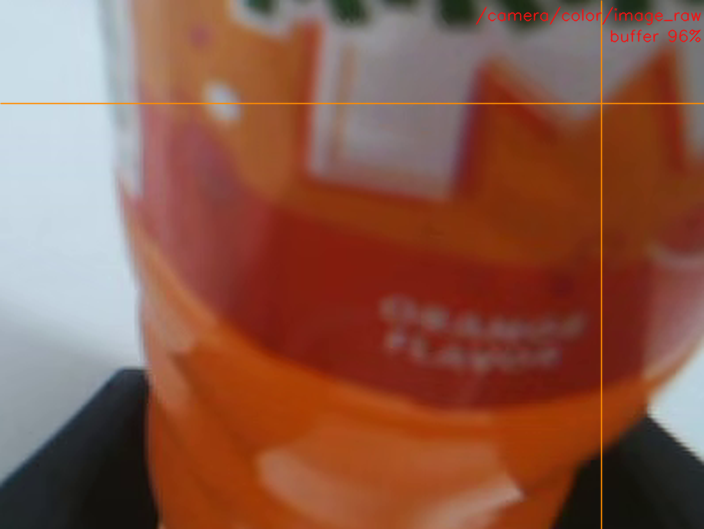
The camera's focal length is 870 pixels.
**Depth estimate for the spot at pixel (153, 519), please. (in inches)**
Maybe 4.5 in.

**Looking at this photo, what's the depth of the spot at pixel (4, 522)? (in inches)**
The depth is 3.3 in.

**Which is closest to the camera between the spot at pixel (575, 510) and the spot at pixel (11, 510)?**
The spot at pixel (11, 510) sits closer.

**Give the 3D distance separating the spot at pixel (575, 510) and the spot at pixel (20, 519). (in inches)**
They're about 2.5 in apart.

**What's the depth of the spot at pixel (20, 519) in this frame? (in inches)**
Roughly 3.3 in from the viewpoint.

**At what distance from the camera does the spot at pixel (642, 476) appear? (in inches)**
About 3.6 in from the camera.

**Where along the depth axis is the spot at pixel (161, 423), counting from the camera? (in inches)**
Estimated at 4.4 in.

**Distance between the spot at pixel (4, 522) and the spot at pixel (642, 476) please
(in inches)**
About 2.5 in, straight-line.

